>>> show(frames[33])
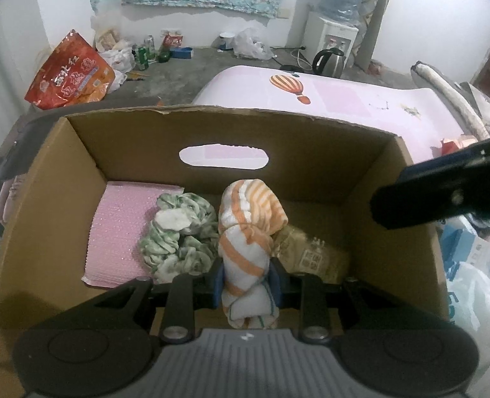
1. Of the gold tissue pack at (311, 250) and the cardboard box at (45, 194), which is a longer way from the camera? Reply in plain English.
Of the pair the gold tissue pack at (311, 250) and the cardboard box at (45, 194), the one farther out is the gold tissue pack.
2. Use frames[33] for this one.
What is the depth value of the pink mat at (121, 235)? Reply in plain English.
The estimated depth of the pink mat at (121, 235) from the camera is 193 mm.
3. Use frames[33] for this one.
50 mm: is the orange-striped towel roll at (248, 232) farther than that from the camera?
yes
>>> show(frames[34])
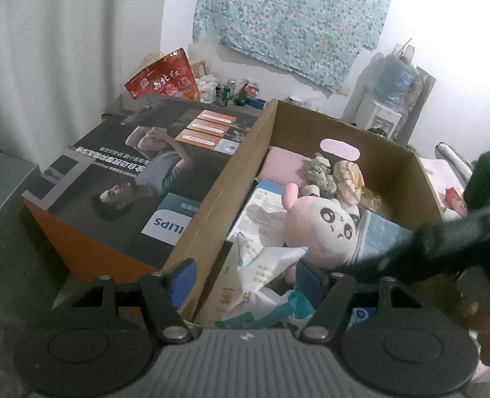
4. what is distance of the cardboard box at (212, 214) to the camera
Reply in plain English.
Along the camera's viewing axis, the cardboard box at (212, 214) is 210 mm out.
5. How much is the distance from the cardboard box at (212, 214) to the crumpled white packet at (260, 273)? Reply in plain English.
Straight-line distance, the cardboard box at (212, 214) to the crumpled white packet at (260, 273): 71 mm.
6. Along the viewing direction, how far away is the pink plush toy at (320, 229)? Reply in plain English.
The z-distance from the camera to the pink plush toy at (320, 229) is 254 mm.
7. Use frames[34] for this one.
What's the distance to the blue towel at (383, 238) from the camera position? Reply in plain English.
The camera depth at the blue towel at (383, 238) is 291 mm.
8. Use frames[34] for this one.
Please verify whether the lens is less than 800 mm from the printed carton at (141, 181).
yes
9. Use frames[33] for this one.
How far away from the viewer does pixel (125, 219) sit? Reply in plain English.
Seen from the camera, pixel (125, 219) lies at a depth of 200 mm.
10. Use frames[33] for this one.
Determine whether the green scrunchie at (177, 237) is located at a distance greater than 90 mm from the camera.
yes
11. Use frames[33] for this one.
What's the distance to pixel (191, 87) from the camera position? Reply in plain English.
Looking through the camera, pixel (191, 87) is about 1133 mm away.
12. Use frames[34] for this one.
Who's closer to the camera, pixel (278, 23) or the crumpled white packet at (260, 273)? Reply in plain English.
Depth-wise, of pixel (278, 23) and the crumpled white packet at (260, 273), the nearer is the crumpled white packet at (260, 273).
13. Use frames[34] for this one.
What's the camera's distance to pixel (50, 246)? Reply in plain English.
Pixel (50, 246) has a depth from the camera of 514 mm.
